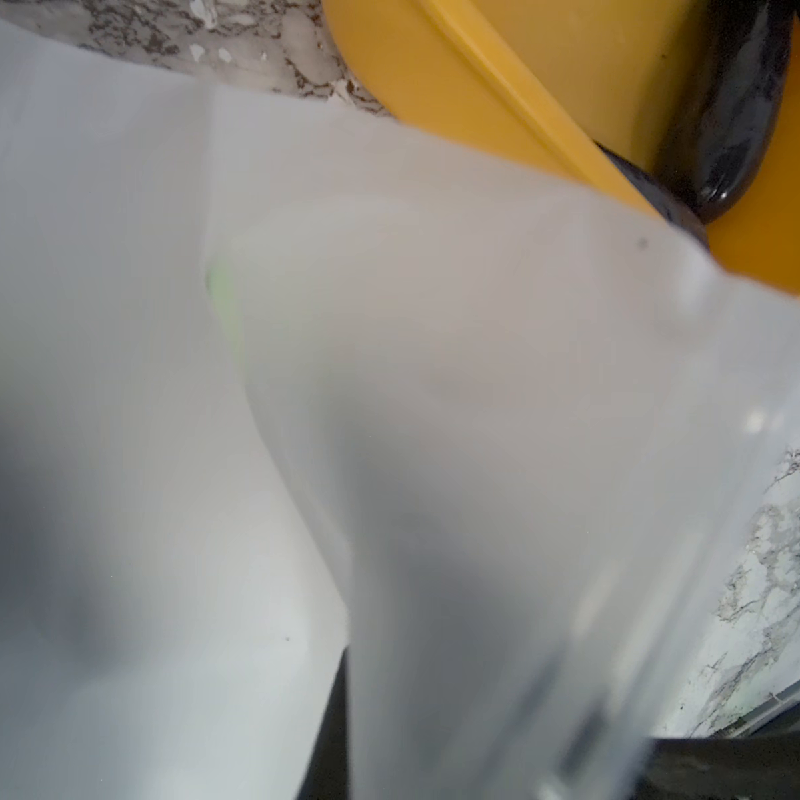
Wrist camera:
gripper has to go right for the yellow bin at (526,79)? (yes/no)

yes

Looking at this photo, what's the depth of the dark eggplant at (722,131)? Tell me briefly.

20.9cm from the camera.

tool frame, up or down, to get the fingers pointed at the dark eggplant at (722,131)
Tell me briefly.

Move up.

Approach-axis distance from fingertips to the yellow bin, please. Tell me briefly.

The yellow bin is 8.6cm ahead.

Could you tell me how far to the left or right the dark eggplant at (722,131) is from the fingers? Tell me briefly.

Probably 16.8cm right.

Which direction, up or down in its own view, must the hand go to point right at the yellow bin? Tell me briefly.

Needs to go up.

